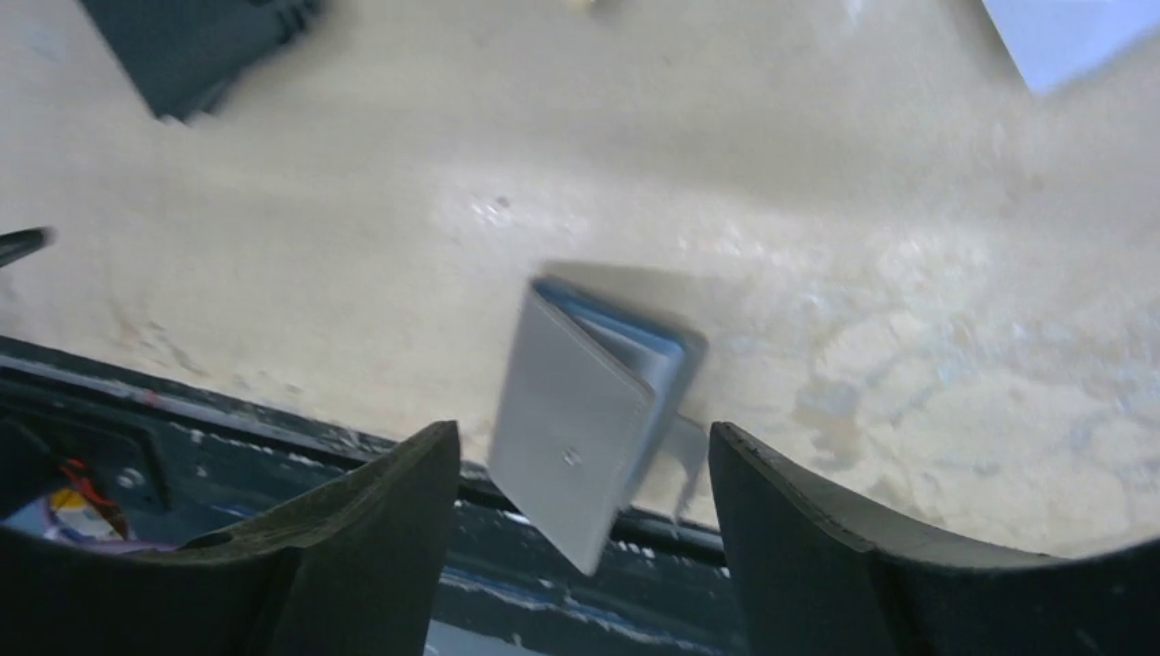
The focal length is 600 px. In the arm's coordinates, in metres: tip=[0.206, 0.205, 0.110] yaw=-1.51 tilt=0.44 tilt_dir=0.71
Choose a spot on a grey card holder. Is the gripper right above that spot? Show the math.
Grey card holder: at (602, 368)
Spot straight below the gripper: (658, 287)
Offset right in the picture ≈ -0.014 m
Offset up in the picture ≈ -0.020 m
Picture right, in the arm's axes = (cos(yaw), sin(yaw)) = (cos(-1.51), sin(-1.51)) = (0.061, -0.998)
Picture up, in the arm's axes = (-sin(yaw), cos(yaw)) = (0.998, 0.061)
Move = offset right × picture right + offset up × picture up = -0.014 × (0.061, -0.998) + (-0.020) × (0.998, 0.061) = (-0.021, 0.013) m
Goal = tip + move = (0.206, 0.205) + (-0.021, 0.013) = (0.185, 0.218) m
Length of the move = √((-0.021)² + 0.013²) = 0.025 m
Lined up (within 0.02 m)? 0.025 ≥ 0.02, so no
